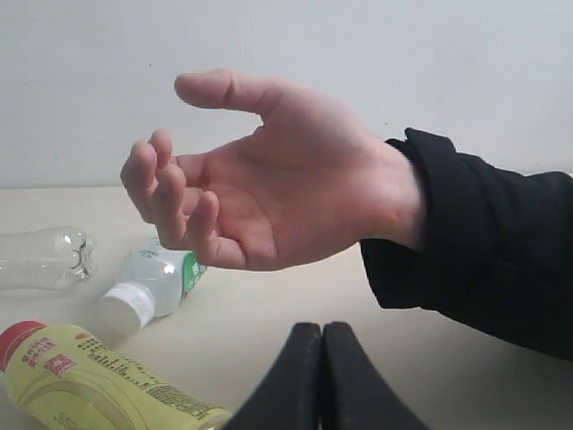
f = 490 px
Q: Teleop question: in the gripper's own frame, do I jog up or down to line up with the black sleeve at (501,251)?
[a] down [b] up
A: [a] down
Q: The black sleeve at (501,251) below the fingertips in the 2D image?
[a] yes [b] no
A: [b] no
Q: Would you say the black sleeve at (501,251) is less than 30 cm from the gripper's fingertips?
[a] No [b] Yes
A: [b] Yes
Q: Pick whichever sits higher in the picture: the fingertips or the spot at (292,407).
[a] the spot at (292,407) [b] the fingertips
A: [b] the fingertips
